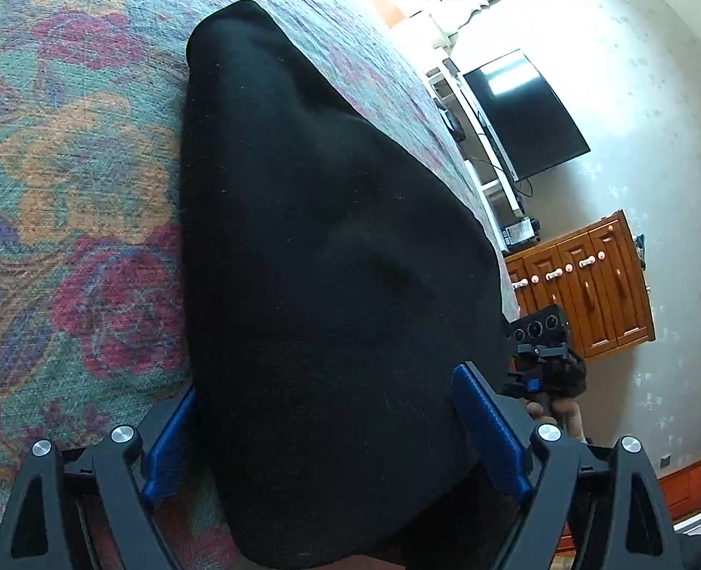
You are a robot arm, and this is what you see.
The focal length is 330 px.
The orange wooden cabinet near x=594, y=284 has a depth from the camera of 121.2cm.
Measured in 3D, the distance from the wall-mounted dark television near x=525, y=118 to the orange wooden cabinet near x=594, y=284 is 101.1cm.
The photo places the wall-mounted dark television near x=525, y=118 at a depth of 151.1cm.
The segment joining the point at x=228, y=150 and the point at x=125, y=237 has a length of 4.8cm.
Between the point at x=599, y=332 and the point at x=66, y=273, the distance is 173.9cm.
